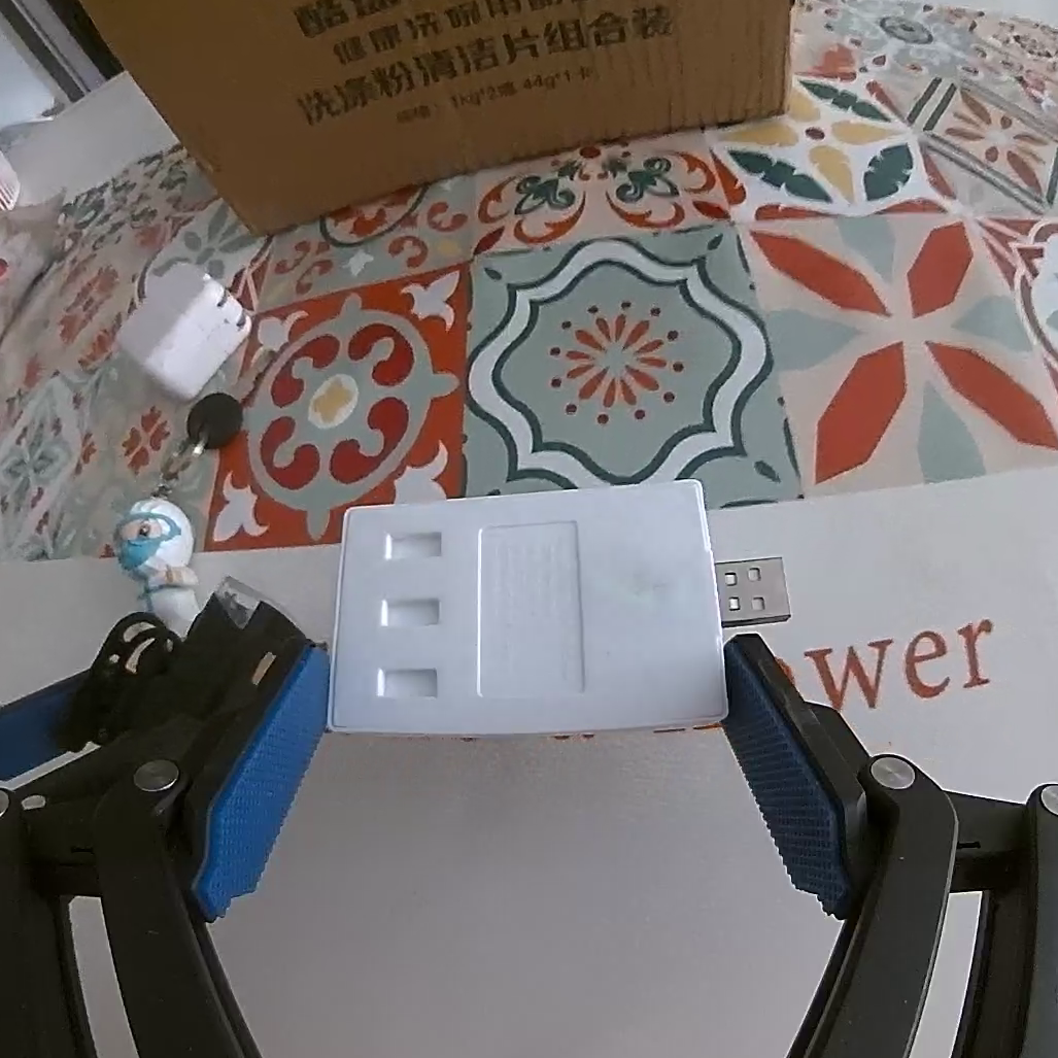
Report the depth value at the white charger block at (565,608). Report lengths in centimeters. 11.5 cm
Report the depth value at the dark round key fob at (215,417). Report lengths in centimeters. 20.9 cm
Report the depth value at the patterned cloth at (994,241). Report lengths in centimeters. 16.7 cm
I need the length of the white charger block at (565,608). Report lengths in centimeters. 7.3 cm
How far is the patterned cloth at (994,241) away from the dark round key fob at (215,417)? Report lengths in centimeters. 28.7 cm
